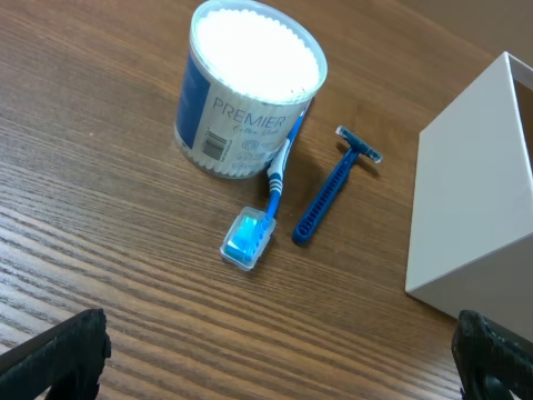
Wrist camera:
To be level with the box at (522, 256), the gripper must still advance 0.086 metres.
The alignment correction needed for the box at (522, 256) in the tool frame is 0.127 metres right and 0.037 metres down.
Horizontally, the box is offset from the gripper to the right.
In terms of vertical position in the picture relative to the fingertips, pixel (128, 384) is further down.
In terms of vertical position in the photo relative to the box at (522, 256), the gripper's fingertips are further down.
